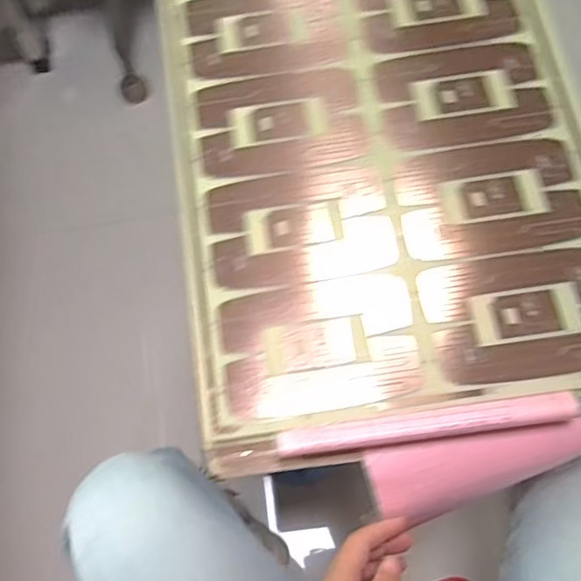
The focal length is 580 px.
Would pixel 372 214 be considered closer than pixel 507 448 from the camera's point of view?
No

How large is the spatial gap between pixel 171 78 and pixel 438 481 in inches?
16.19

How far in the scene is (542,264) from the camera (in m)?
0.457

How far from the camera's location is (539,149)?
19.83 inches

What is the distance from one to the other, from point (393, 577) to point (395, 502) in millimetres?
59

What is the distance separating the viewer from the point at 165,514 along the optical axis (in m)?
0.405

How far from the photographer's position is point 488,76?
536mm

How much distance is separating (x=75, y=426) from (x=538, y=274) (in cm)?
74.4

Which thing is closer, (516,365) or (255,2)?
(516,365)

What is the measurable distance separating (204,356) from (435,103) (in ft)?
0.956

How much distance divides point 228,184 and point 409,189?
0.148 metres

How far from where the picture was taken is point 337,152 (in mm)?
511

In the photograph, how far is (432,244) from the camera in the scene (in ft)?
1.534

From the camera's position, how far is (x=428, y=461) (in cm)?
42.1

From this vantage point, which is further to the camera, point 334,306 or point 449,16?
point 449,16

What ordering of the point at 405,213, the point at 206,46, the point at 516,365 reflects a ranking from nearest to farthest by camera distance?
1. the point at 516,365
2. the point at 405,213
3. the point at 206,46

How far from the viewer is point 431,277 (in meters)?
0.455

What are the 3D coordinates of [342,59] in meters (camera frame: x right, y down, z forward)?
(0.045, -0.195, 0.548)

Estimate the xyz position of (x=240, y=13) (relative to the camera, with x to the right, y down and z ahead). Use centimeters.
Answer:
(-4.6, -24.8, 58.3)

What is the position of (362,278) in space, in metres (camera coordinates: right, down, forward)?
(0.056, -0.006, 0.457)

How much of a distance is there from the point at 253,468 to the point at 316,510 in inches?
25.13

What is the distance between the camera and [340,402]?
1.360 ft

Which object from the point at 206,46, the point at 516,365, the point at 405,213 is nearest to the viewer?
the point at 516,365
